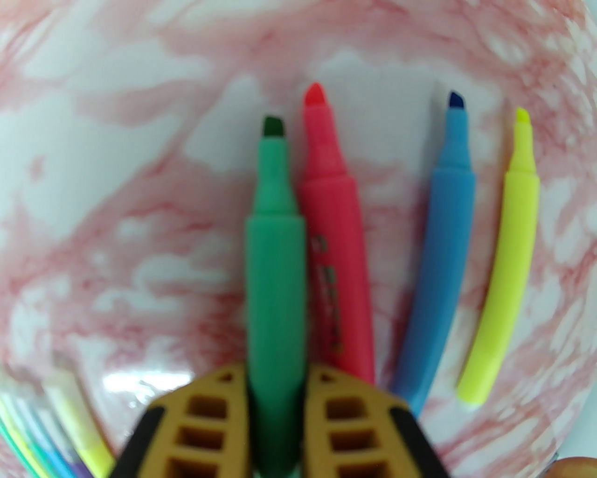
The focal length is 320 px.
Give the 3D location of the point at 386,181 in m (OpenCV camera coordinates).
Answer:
(0.032, -0.013, 0.089)

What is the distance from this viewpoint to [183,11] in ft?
0.25

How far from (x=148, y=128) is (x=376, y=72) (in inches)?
2.79

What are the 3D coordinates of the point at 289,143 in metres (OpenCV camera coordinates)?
(0.003, -0.023, 0.085)

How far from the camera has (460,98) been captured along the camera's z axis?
0.08 metres

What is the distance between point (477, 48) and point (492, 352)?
11.5cm

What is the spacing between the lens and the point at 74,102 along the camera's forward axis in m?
0.08

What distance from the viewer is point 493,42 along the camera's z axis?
0.09 m

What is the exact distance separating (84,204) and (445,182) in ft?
0.36

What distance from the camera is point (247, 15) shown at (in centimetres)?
7.9

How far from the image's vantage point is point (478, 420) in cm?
11.0

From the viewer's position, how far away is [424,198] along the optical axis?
9.0cm

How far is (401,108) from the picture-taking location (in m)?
0.09

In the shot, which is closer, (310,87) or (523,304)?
(310,87)

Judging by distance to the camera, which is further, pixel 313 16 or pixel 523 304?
pixel 523 304

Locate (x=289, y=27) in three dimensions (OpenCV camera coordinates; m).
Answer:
(0.003, -0.060, 0.081)

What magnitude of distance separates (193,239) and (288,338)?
0.129 feet

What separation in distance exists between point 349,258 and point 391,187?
0.03 m

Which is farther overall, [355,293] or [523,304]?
[523,304]

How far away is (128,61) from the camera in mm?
78

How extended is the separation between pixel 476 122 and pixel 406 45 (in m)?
0.04
